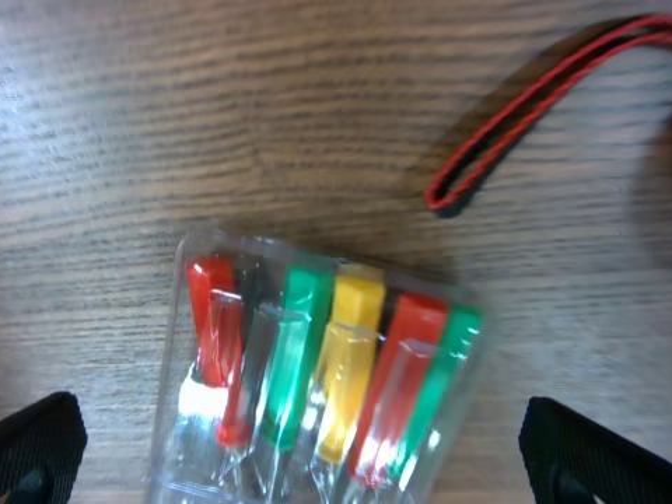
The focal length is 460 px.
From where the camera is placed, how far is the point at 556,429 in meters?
0.086

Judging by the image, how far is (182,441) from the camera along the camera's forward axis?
13.4 centimetres

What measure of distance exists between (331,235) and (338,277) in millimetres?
15

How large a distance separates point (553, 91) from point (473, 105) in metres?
0.016

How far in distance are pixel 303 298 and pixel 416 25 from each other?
6.5 centimetres

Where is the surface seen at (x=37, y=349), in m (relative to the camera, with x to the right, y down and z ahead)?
(-0.086, 0.028, 0.124)

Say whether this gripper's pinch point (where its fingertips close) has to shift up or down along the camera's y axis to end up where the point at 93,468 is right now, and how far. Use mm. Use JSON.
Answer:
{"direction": "down", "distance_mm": 34}

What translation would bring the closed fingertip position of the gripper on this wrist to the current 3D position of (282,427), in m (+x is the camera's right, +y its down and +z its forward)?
(-0.007, 0.013, 0.026)

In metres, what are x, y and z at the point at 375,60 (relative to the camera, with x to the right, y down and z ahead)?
(0.009, -0.042, 0.100)

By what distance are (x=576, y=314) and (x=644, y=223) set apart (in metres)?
0.027

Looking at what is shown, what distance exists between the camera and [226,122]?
0.104m

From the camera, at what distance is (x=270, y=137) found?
0.105 metres

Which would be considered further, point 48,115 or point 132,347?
point 132,347

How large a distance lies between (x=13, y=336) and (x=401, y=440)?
0.111 m

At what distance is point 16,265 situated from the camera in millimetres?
115

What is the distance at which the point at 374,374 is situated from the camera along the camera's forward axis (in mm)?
109

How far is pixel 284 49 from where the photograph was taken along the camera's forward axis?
0.099 metres

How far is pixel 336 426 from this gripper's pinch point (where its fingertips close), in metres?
0.026

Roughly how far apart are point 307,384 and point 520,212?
67mm

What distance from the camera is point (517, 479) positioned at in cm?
13.8

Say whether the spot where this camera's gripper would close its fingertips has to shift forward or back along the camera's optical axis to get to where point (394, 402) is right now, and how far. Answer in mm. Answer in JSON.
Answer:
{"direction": "forward", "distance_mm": 18}

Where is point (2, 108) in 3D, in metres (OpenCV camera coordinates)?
(-0.080, -0.034, 0.102)

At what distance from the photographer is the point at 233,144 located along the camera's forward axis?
4.16 inches

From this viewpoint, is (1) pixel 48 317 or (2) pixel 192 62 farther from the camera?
(1) pixel 48 317
